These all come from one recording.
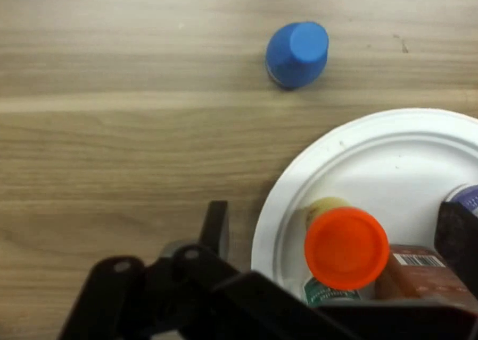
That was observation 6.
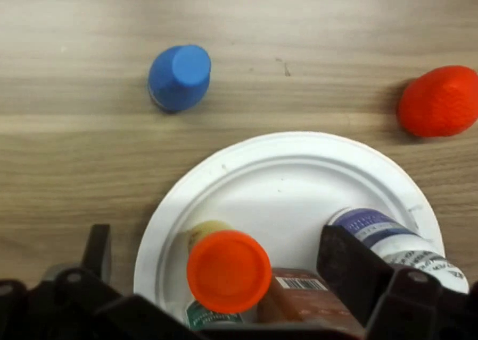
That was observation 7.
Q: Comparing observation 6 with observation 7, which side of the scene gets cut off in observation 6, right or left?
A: right
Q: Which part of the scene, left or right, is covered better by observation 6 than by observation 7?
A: left
